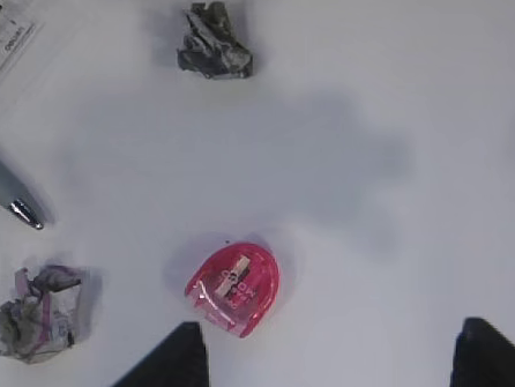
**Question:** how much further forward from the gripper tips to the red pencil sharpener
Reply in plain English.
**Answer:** It's 12.3 centimetres.

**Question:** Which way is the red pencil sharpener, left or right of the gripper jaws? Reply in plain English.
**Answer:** Going by the photo, left.

